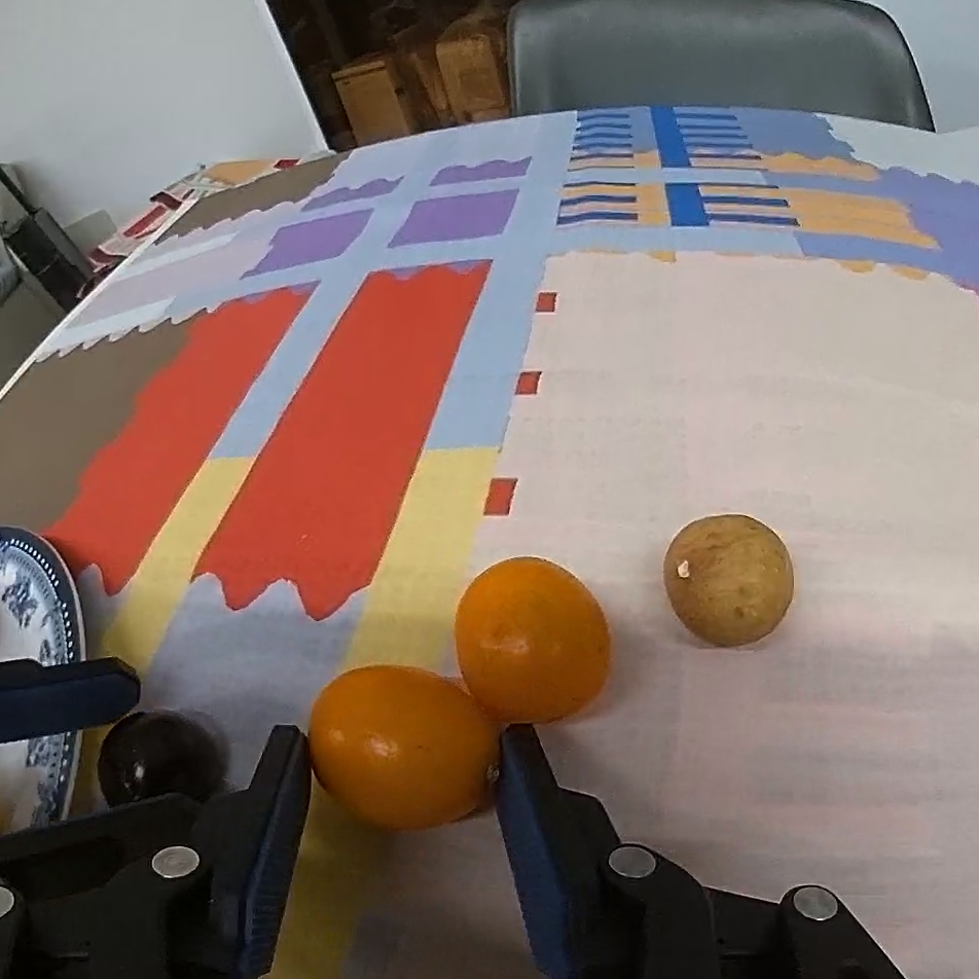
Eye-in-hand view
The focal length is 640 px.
For the large orange fruit near (532, 632), the width is 3 cm.
The actual distance between the brown round fruit near (726, 567) and the large orange fruit near (532, 632) is close to 4 cm.
Along the camera's viewing axis, the brown round fruit near (726, 567) is 11 cm out.
